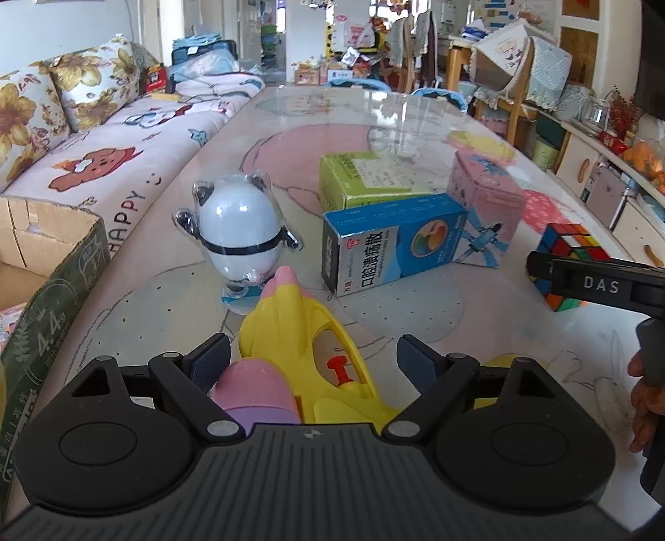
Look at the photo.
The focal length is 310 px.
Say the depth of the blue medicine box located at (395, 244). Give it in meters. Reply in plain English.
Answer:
The range from the camera to the blue medicine box located at (395, 244) is 0.172 meters.
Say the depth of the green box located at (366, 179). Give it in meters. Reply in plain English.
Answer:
The range from the camera to the green box located at (366, 179) is 0.199 meters.
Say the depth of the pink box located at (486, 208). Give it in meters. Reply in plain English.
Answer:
The range from the camera to the pink box located at (486, 208) is 0.178 meters.
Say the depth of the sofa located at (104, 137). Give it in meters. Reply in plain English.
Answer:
The range from the camera to the sofa located at (104, 137) is 0.731 meters.
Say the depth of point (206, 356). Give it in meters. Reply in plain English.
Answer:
The range from the camera to point (206, 356) is 0.103 meters.
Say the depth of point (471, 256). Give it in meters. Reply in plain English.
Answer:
The range from the camera to point (471, 256) is 0.200 meters.
